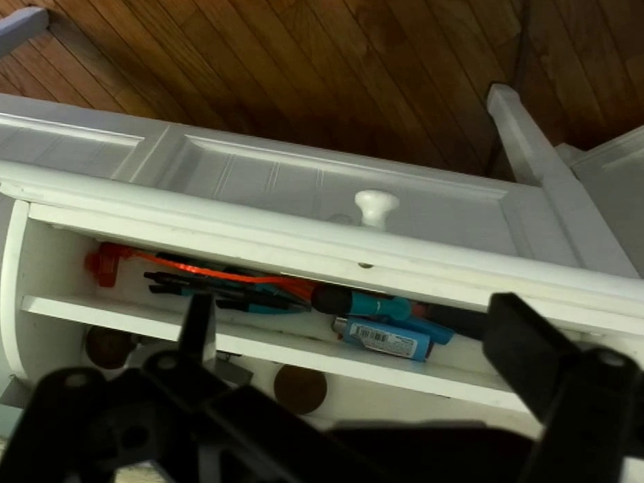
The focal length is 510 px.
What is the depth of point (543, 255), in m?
0.50
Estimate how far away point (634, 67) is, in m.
1.03
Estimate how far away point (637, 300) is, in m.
0.31
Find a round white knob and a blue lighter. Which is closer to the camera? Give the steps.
Round white knob: pixel (377, 206), depth ≈ 32.6 cm
Blue lighter: pixel (386, 338), depth ≈ 45.0 cm
Depths: 32.6 < 45.0
Closer to the camera: round white knob
